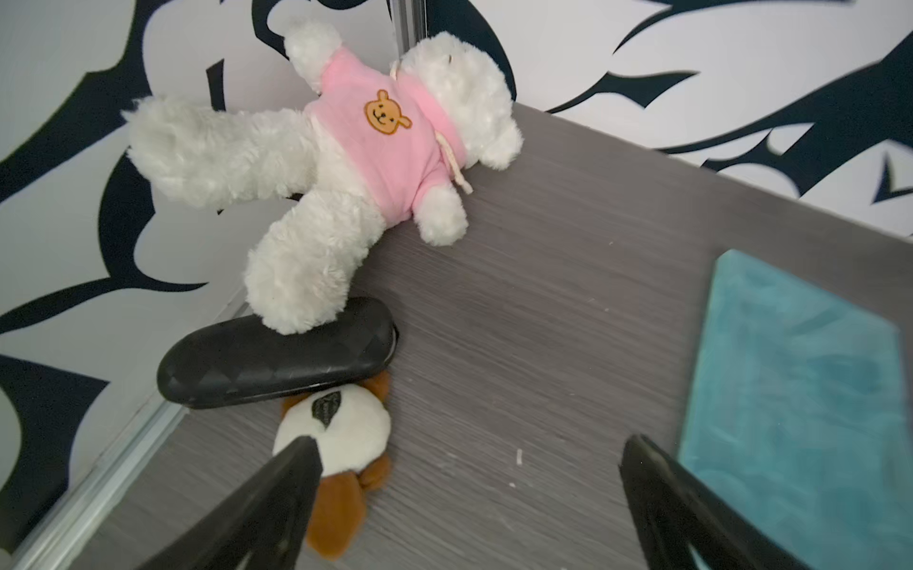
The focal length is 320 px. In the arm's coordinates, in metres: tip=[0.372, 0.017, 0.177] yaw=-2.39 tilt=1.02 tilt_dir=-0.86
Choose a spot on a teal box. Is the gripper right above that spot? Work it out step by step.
Teal box: at (791, 395)
Going straight down, the gripper lands at: (444, 473)
Offset right in the picture ≈ 0.293 m
Offset up in the picture ≈ 0.054 m
Picture right, in the arm's axes = (cos(yaw), sin(yaw)) = (cos(-2.39), sin(-2.39)) = (-0.731, -0.683)
Picture up, in the arm's axes = (-sin(yaw), cos(yaw)) = (0.683, -0.731)
Move = offset right · picture right + offset up · picture up = 0.293 · (-0.731, -0.683) + 0.054 · (0.683, -0.731) = (-0.177, -0.240) m
Goal = tip + move = (0.372, 0.017) + (-0.177, -0.240) = (0.195, -0.223) m
Length of the move = √((-0.177)² + (-0.240)²) = 0.298 m
Lined up (within 0.02 m)? 0.298 ≥ 0.02, so no
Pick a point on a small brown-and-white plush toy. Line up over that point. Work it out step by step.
Small brown-and-white plush toy: at (341, 443)
Going straight down, the gripper lands at: (444, 473)
Offset right in the picture ≈ -0.069 m
Offset up in the picture ≈ 0.015 m
Picture right, in the arm's axes = (cos(yaw), sin(yaw)) = (cos(-2.39), sin(-2.39)) = (-0.731, -0.683)
Picture up, in the arm's axes = (-sin(yaw), cos(yaw)) = (0.683, -0.731)
Move = offset right · picture right + offset up · picture up = -0.069 · (-0.731, -0.683) + 0.015 · (0.683, -0.731) = (0.061, 0.036) m
Goal = tip + move = (0.372, 0.017) + (0.061, 0.036) = (0.433, 0.053) m
Length of the move = √(0.061² + 0.036²) = 0.071 m
Lined up already (within 0.02 m)? 0.071 ≥ 0.02, so no
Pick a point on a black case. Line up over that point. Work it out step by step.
Black case: at (276, 360)
Going straight down, the gripper lands at: (444, 473)
Offset right in the picture ≈ -0.119 m
Offset up in the picture ≈ 0.062 m
Picture right, in the arm's axes = (cos(yaw), sin(yaw)) = (cos(-2.39), sin(-2.39)) = (-0.731, -0.683)
Picture up, in the arm's axes = (-sin(yaw), cos(yaw)) = (0.683, -0.731)
Move = offset right · picture right + offset up · picture up = -0.119 · (-0.731, -0.683) + 0.062 · (0.683, -0.731) = (0.129, 0.036) m
Goal = tip + move = (0.372, 0.017) + (0.129, 0.036) = (0.501, 0.053) m
Length of the move = √(0.129² + 0.036²) = 0.134 m
Lined up already (within 0.02 m)? 0.134 ≥ 0.02, so no
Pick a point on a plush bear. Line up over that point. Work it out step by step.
Plush bear: at (346, 147)
Going straight down, the gripper lands at: (444, 473)
Offset right in the picture ≈ -0.087 m
Offset up in the picture ≈ 0.210 m
Picture right, in the arm's axes = (cos(yaw), sin(yaw)) = (cos(-2.39), sin(-2.39)) = (-0.731, -0.683)
Picture up, in the arm's axes = (-sin(yaw), cos(yaw)) = (0.683, -0.731)
Move = offset right · picture right + offset up · picture up = -0.087 · (-0.731, -0.683) + 0.210 · (0.683, -0.731) = (0.207, -0.094) m
Goal = tip + move = (0.372, 0.017) + (0.207, -0.094) = (0.579, -0.077) m
Length of the move = √(0.207² + (-0.094)²) = 0.227 m
Lined up already (within 0.02 m)? 0.227 ≥ 0.02, so no
